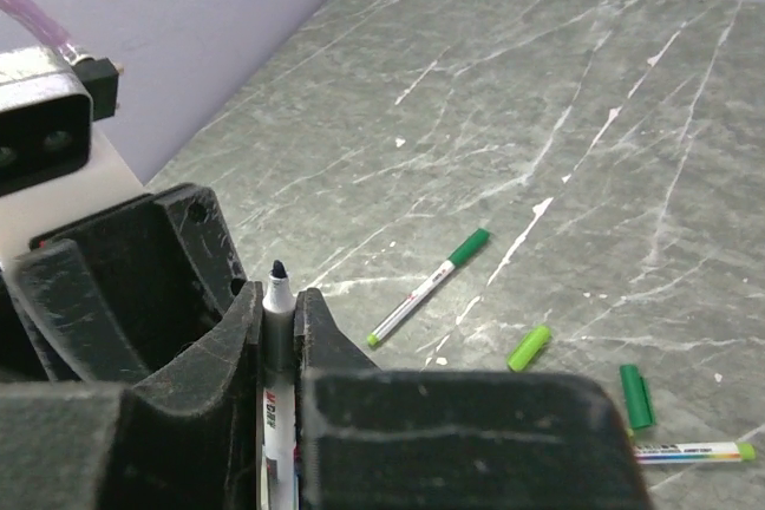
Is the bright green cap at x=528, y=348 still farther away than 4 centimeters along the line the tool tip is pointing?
Yes.
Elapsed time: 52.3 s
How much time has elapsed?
The elapsed time is 52.3 s.
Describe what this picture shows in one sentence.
A black gripper holds an uncapped white marker with a dark tip above a grey marbled surface where other markers and green caps are lying.
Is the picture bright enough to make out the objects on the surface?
Yes, the lighting is good enough to see the objects on the surface clearly.
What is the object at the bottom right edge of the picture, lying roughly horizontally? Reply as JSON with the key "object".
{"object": "white marker with a light green end"}
